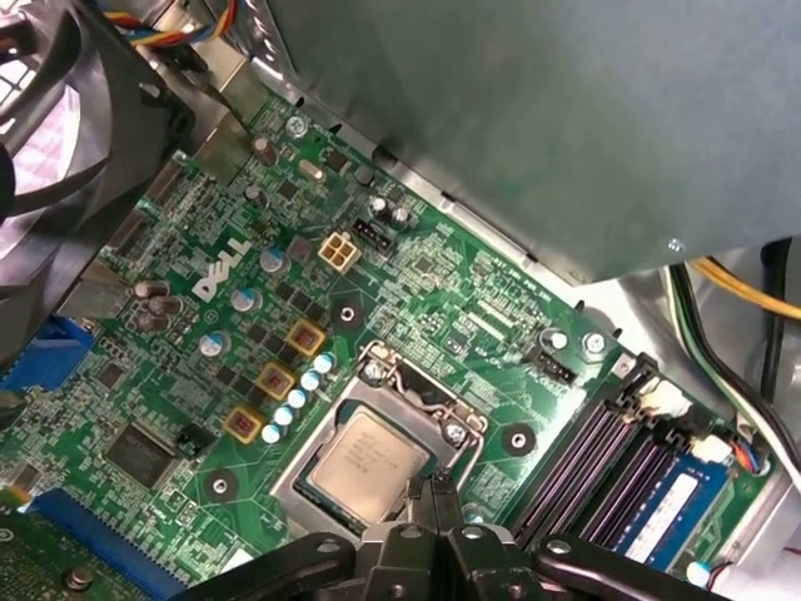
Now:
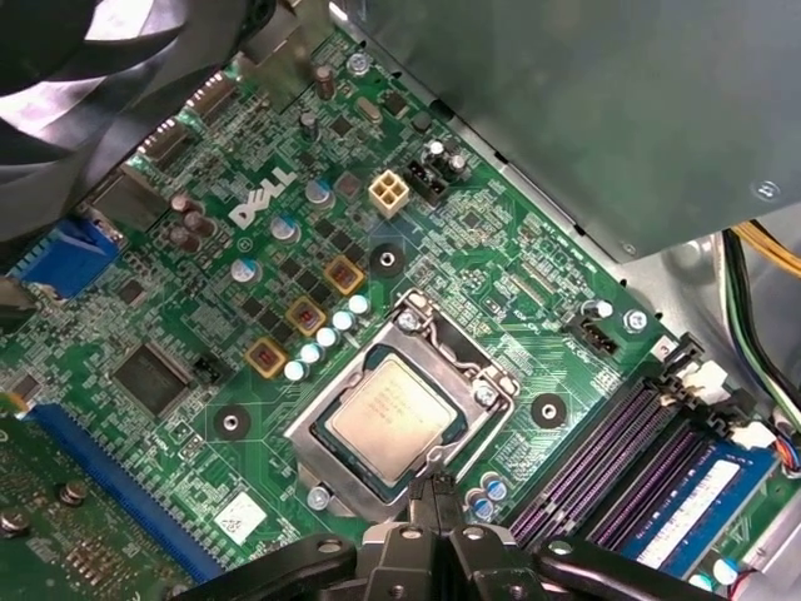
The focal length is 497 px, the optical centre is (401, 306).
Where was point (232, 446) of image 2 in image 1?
[224, 507]
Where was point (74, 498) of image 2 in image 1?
[81, 584]
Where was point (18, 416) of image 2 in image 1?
[21, 510]
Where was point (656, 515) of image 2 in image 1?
[628, 528]
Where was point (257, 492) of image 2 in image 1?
[253, 547]
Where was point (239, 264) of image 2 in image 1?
[206, 340]
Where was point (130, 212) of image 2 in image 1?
[97, 307]
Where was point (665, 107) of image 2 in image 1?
[572, 174]
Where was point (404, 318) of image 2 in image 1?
[370, 369]
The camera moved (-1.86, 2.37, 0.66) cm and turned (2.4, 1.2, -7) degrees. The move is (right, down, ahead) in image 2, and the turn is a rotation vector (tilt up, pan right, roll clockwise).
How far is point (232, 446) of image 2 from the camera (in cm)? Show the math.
Match in image 1: (224, 507)
Lens distortion: small
Without the rotation = (224, 507) rotated by (-2.4, -1.2, 7) degrees = (184, 509)
Parallax in y = 509 - 446 = 63 px
Pixels from centre = 509 - 306 = 203 px
Depth = (focal length * move down - pixels from centre * move ahead) / parallax = (497 * 2.37 - 203 * 0.66) / 63 = (1177.89 - 133.98) / 63 = 1043.91 / 63 = 16.6 cm
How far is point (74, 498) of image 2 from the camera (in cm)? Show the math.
Match in image 1: (81, 584)
Lens distortion: small
Without the rotation = (81, 584) rotated by (-2.4, -1.2, 7) degrees = (24, 573)
Parallax in y = 573 - 498 = 75 px
Pixels from centre = 573 - 306 = 267 px
Depth = (focal length * move down - pixels from centre * move ahead) / parallax = (497 * 2.37 - 267 * 0.66) / 75 = (1177.89 - 176.22) / 75 = 1001.67 / 75 = 13.4 cm
